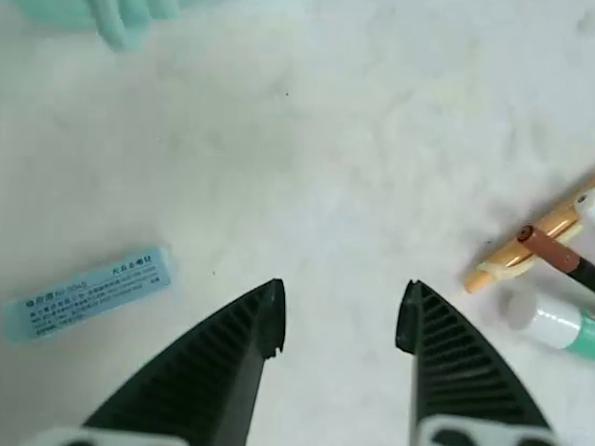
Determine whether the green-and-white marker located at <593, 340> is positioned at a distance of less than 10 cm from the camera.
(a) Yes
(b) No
b
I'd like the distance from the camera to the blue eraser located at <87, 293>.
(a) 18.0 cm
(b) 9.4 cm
a
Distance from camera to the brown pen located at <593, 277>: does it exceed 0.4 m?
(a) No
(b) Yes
a
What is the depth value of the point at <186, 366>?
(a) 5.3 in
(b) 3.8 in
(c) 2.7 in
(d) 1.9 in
b
